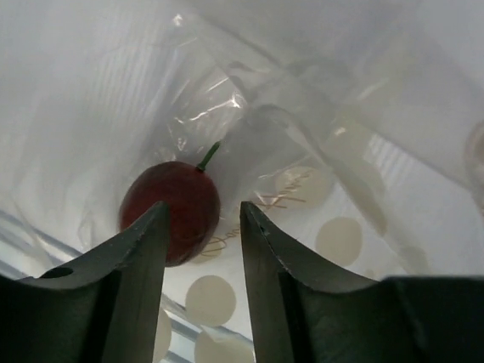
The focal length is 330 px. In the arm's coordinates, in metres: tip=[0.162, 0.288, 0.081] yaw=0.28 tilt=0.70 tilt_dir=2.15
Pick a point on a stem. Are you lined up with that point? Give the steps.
Stem: at (213, 150)
Spot straight below the gripper: (231, 171)
Error right in the image: about -0.011 m
Error up in the image: about 0.013 m
Image right, in the arm's axes = (cos(yaw), sin(yaw)) = (cos(0.28), sin(0.28)) = (0.961, 0.276)
Image up, in the arm's axes = (-sin(yaw), cos(yaw)) = (-0.276, 0.961)
Move = error right * image right + error up * image up = -0.011 * (0.961, 0.276) + 0.013 * (-0.276, 0.961) = (-0.014, 0.009) m
Target = tip + move = (0.162, 0.288) + (-0.014, 0.009) = (0.148, 0.297) m
Length of the move = sqrt((-0.014)^2 + 0.009^2) = 0.017 m
Lined up (within 0.02 m)? 0.017 < 0.02, so yes
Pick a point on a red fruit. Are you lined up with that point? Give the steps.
Red fruit: at (177, 184)
Spot straight below the gripper: (231, 171)
Error right in the image: about -0.024 m
Error up in the image: about -0.001 m
Image right, in the arm's axes = (cos(yaw), sin(yaw)) = (cos(0.28), sin(0.28)) = (0.961, 0.276)
Image up, in the arm's axes = (-sin(yaw), cos(yaw)) = (-0.276, 0.961)
Move = error right * image right + error up * image up = -0.024 * (0.961, 0.276) + (-0.001) * (-0.276, 0.961) = (-0.023, -0.008) m
Target = tip + move = (0.162, 0.288) + (-0.023, -0.008) = (0.139, 0.280) m
Length of the move = sqrt((-0.023)^2 + (-0.008)^2) = 0.024 m
Lined up (within 0.02 m)? 0.024 >= 0.02, so no
